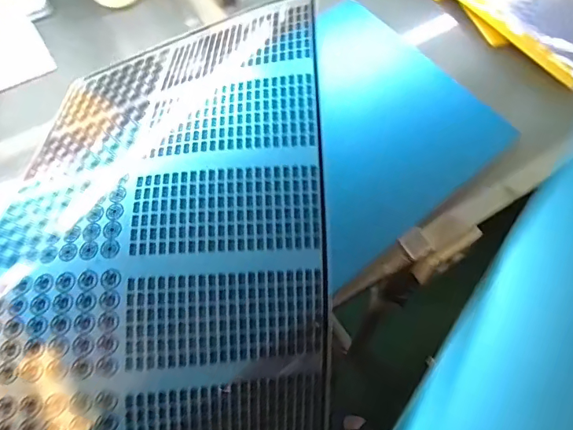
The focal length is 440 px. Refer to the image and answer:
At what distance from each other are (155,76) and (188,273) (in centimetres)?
26.1

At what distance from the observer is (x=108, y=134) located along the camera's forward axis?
1.656 feet

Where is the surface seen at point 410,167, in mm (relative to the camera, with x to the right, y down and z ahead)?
(180, -69, 628)

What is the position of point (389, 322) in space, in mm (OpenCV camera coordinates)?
(274, 285, 1151)

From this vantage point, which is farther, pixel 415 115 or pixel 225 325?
pixel 415 115

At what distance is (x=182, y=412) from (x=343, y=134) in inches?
16.44

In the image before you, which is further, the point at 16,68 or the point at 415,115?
the point at 16,68

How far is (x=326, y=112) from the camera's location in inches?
25.51

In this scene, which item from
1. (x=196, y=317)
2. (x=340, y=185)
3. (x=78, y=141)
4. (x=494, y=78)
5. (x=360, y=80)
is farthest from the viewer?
(x=494, y=78)

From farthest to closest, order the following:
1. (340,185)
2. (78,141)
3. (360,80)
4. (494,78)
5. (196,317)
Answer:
(494,78)
(360,80)
(340,185)
(78,141)
(196,317)

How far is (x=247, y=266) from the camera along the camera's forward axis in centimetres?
40.9

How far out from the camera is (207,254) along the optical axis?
1.350ft

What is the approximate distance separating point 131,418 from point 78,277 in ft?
0.43

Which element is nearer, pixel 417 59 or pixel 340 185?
pixel 340 185

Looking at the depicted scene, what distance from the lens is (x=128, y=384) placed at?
39.2cm

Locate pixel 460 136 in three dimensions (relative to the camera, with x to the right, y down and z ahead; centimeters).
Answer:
(25.4, -11.5, 63.1)

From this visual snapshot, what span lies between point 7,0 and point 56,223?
475mm

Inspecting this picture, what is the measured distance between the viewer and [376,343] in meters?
1.17

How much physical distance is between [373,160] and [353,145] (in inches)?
1.44

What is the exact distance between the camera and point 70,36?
720 millimetres

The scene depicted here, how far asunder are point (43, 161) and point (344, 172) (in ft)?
1.21

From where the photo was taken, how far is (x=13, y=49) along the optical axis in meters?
0.75

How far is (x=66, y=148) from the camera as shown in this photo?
0.53m
